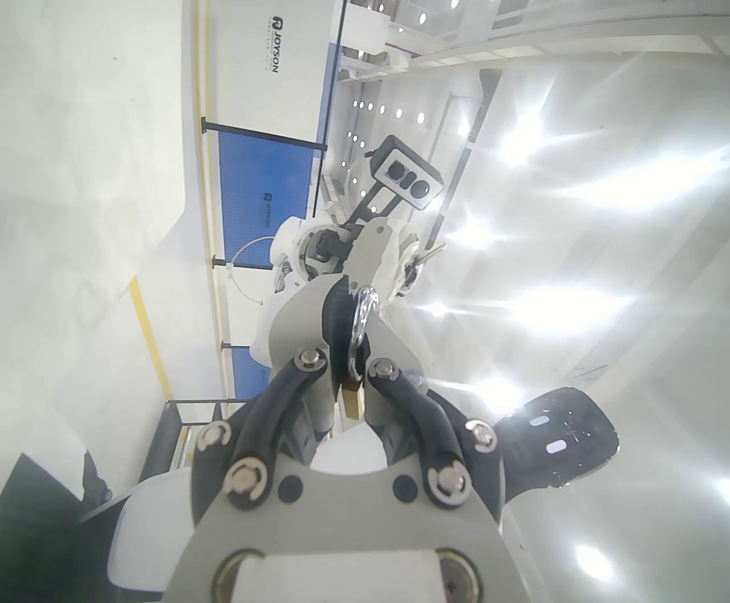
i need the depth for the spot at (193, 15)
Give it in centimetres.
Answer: Looking through the camera, the spot at (193, 15) is about 196 cm away.
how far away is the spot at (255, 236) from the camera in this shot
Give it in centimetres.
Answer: The distance from the camera to the spot at (255, 236) is 317 cm.
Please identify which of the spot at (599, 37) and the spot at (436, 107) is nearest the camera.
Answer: The nearer to the camera, of the spot at (599, 37) and the spot at (436, 107), is the spot at (599, 37).
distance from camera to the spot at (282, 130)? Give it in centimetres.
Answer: The distance from the camera to the spot at (282, 130) is 260 cm.
